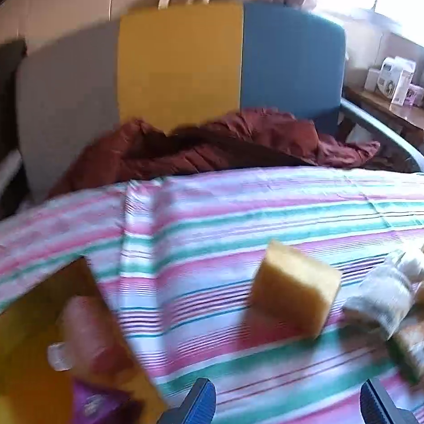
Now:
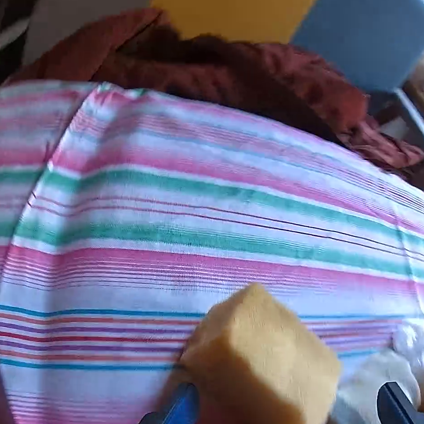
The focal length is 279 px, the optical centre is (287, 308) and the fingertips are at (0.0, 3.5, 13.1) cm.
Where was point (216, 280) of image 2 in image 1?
[256, 261]
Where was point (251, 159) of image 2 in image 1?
[251, 196]
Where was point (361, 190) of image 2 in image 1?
[332, 188]
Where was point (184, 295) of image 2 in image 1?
[240, 272]
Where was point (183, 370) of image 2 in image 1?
[251, 307]
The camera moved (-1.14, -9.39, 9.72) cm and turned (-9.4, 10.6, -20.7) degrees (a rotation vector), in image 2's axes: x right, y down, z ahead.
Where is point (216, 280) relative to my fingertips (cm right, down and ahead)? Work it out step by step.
Same point in image 1: (256, 261)
Lens distortion: small
Without the rotation = (256, 261) rotated by (9.4, -10.6, 20.7) degrees = (230, 192)
Shift in y = 192 - 280 = -88 px
Pixels from centre = 192 - 308 = -116 px
Depth = (focal length * move down - pixels from centre * move ahead) / shift = (279 * (-9.39) - (-116) * 9.72) / (-88) = (-2619.81 - (-1127.52)) / (-88) = -1492.29 / (-88) = 17.0 cm
Right of the camera = (x - centre x) * depth / focal length = (216 - 287) * 17.0 / 279 = -4.3 cm
Down from the camera = (y - centre y) * depth / focal length = (280 - 308) * 17.0 / 279 = -1.7 cm
From the fingertips = (right, down, depth) - fingertips = (-4.3, -1.7, 17.0) - (0.0, 3.5, 13.1) = (-4.3, -5.2, 3.9) cm
Would closing now pinch that exact spot? no
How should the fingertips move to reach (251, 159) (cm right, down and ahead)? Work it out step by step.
Same point in image 1: (251, 196)
Lens distortion: too large to triangulate
Depth by eye: about 21.5 cm
Right of the camera: about -3.1 cm
Down from the camera: about -12.8 cm
From the fingertips = (right, down, depth) - fingertips = (-3.1, -12.8, 21.5) - (0.0, 3.5, 13.1) = (-3.1, -16.3, 8.4) cm
Would closing now pinch that exact spot? no
